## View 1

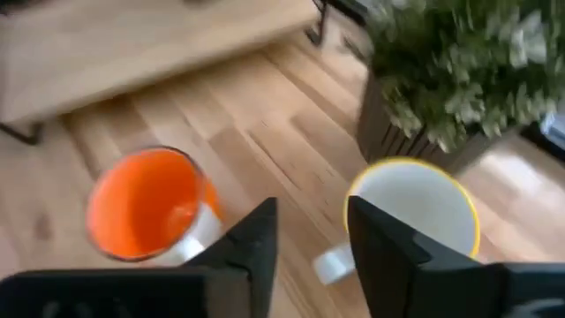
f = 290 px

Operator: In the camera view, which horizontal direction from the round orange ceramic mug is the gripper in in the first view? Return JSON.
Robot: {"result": "right"}
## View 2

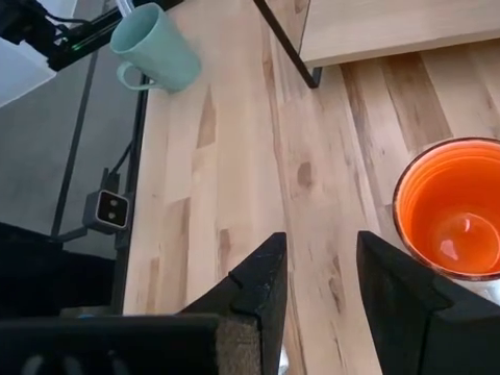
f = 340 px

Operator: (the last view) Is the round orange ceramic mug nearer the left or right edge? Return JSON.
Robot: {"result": "right"}
